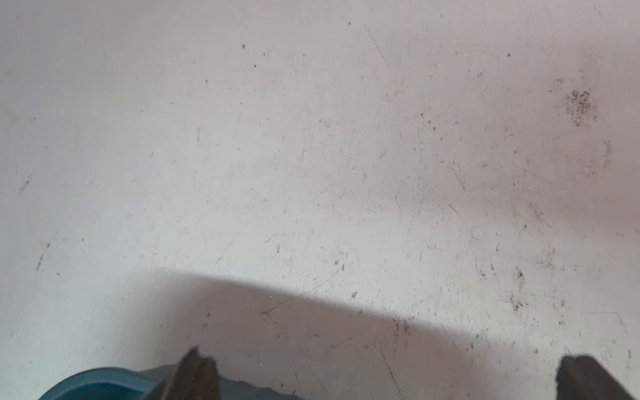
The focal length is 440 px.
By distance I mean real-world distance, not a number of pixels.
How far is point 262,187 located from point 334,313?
3.33 inches

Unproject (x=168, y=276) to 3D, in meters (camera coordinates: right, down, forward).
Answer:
(-0.089, 0.041, 0.302)

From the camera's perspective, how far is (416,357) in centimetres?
25.1

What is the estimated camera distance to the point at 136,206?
315 mm

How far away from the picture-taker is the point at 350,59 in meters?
0.283

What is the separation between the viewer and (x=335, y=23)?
28.9 centimetres

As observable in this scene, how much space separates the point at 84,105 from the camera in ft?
1.110

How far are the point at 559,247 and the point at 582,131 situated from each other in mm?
65

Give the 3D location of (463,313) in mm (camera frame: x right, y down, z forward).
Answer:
(81, 58, 246)

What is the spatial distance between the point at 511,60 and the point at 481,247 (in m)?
0.109

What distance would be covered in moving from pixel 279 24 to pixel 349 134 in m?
0.091

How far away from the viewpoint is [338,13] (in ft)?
0.951

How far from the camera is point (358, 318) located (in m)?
0.263

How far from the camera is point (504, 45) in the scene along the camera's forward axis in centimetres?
25.4

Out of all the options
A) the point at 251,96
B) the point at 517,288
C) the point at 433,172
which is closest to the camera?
the point at 517,288

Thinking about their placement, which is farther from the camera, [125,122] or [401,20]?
[125,122]

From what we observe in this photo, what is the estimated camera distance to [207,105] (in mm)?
310

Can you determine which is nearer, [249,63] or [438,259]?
[438,259]

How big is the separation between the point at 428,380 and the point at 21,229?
280mm

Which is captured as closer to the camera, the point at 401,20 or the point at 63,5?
the point at 401,20

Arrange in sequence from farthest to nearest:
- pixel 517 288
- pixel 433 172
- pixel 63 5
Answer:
pixel 63 5, pixel 433 172, pixel 517 288

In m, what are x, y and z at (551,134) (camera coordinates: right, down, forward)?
(0.137, -0.035, 0.240)

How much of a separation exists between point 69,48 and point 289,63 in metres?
0.170
